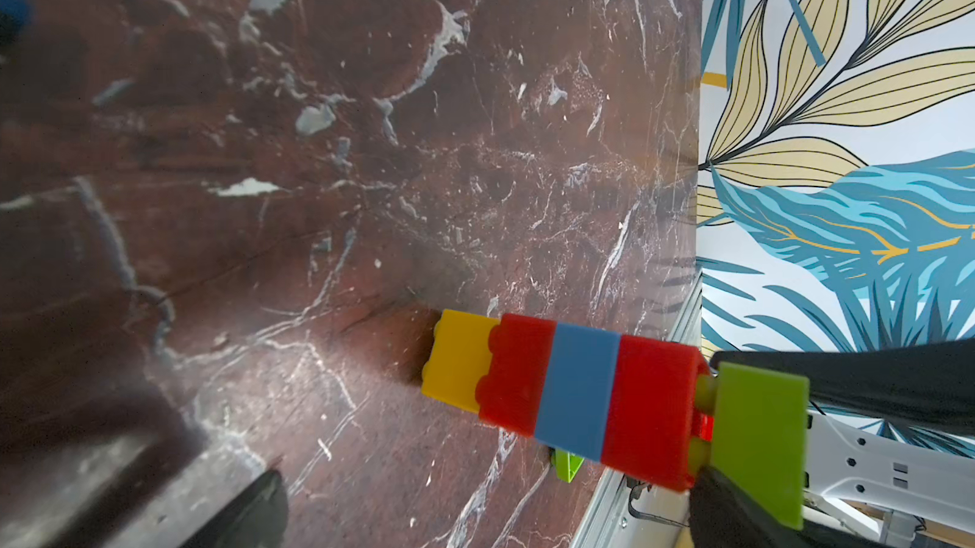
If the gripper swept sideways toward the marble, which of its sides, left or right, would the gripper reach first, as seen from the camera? Right.
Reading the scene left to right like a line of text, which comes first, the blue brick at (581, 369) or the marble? The marble.
